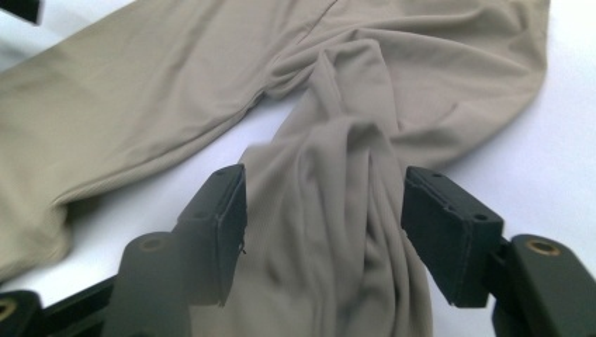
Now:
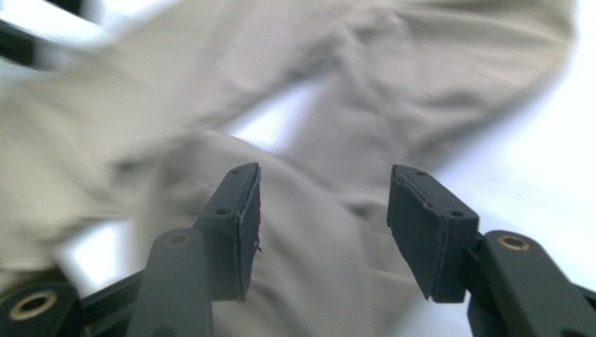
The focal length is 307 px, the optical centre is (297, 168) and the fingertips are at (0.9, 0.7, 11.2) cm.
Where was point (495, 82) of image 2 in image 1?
[479, 108]
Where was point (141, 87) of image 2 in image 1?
[88, 99]
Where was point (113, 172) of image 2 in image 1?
[49, 207]
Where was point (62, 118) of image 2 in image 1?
out of view
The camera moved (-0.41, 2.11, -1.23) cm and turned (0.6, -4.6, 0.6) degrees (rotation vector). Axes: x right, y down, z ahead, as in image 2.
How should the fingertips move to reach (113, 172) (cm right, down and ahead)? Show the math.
Match in image 1: (49, 207)
Lens distortion: small
Corrected for the turn = (49, 207) rotated by (-0.6, 4.6, -0.6) degrees = (87, 210)
Shift in y = 210 - 172 = 38 px
Pixels from centre = 210 - 168 = 42 px
Depth = (focal length · move down - pixels from centre · move ahead) / shift = (307 · 2.11 - 42 · (-1.23)) / 38 = (647.77 - (-51.66)) / 38 = 699.43 / 38 = 18.4 cm
Right of the camera ≈ -11.2 cm
Down from the camera ≈ 0.2 cm
From the fingertips = (right, down, depth) - fingertips = (-11.2, 0.2, 18.4) - (0.9, 0.7, 11.2) = (-12.1, -0.5, 7.2) cm
Between the fingers? no
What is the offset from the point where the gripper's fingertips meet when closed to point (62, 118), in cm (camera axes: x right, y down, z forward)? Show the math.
Match in image 1: out of view, so can't triangulate
Depth ≈ 22.2 cm
Right of the camera ≈ -17.2 cm
Down from the camera ≈ -3.6 cm
From the fingertips = (right, down, depth) - fingertips = (-17.2, -3.6, 22.2) - (0.9, 0.7, 11.2) = (-18.1, -4.3, 11.0) cm
Between the fingers? no
